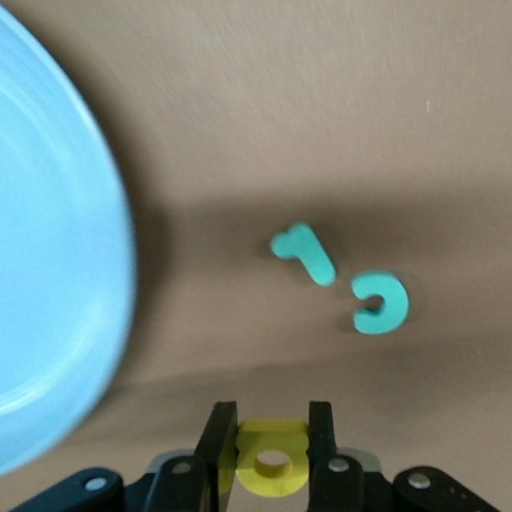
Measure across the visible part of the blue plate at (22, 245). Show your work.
True size ≈ 15.3 cm
Opposite edges: (21, 26), (21, 463)
Apparent size = 463 - 26 = 437 px
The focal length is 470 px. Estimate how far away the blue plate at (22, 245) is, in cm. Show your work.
Distance = focal length * true size / apparent size = 470 * 15.3 / 437 = 16.5 cm
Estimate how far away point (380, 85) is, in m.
0.169
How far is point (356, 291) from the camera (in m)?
0.181
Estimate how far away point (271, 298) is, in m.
0.187
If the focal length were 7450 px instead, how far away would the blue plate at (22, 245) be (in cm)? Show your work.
Distance = focal length * true size / apparent size = 7450 * 15.3 / 437 = 260.8 cm
